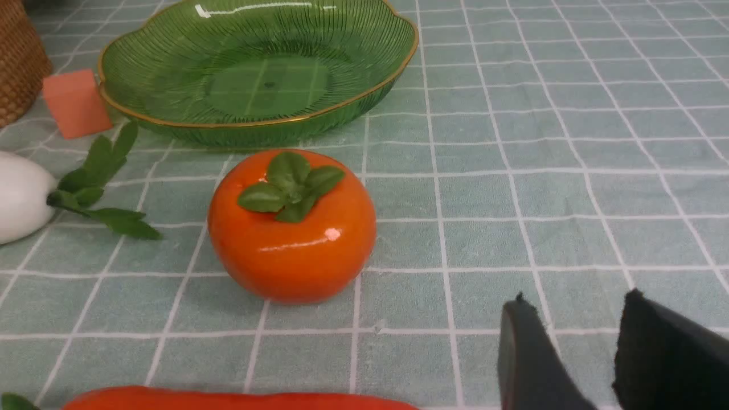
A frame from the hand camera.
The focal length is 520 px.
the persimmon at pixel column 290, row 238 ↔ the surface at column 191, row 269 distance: 94 mm
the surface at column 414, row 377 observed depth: 244 mm
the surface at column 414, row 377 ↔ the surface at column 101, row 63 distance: 328 mm
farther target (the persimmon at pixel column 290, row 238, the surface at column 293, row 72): The surface at column 293, row 72
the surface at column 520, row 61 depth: 461 mm
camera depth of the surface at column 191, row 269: 301 mm
